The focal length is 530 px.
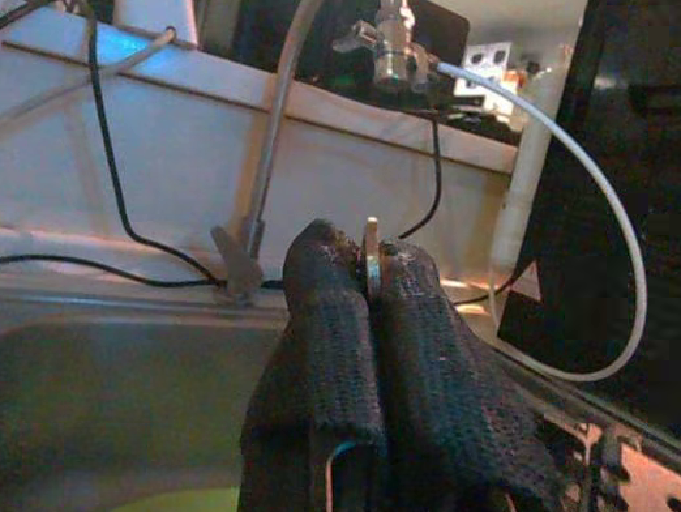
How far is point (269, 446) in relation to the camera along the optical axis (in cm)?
6.0

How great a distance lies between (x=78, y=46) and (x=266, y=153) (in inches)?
7.44

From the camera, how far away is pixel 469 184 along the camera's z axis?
2.408 feet

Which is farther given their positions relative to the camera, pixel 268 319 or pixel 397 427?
pixel 268 319

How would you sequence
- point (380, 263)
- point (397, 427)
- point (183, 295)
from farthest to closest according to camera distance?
point (183, 295) → point (380, 263) → point (397, 427)

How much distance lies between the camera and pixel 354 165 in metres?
0.64

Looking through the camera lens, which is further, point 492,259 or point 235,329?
point 492,259

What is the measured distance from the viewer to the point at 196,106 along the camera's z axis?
51.2cm

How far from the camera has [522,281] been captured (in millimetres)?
613

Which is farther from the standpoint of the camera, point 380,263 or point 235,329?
point 235,329

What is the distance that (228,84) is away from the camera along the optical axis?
0.51 meters

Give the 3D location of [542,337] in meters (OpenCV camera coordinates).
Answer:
(0.218, 0.088, 0.584)

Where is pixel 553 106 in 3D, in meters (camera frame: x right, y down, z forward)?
(0.240, -0.168, 0.598)

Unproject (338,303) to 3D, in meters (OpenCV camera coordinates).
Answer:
(0.000, 0.007, 0.073)

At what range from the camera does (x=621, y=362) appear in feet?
1.54

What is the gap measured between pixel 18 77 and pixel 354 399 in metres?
0.49

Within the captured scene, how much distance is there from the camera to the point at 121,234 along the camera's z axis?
0.52 meters

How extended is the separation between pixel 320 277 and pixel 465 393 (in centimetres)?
2.9

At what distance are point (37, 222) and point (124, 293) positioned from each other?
10.4 centimetres

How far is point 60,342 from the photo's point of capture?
0.42 metres

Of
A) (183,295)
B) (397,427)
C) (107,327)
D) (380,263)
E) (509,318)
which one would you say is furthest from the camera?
(509,318)

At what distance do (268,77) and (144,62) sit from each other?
12.1 centimetres
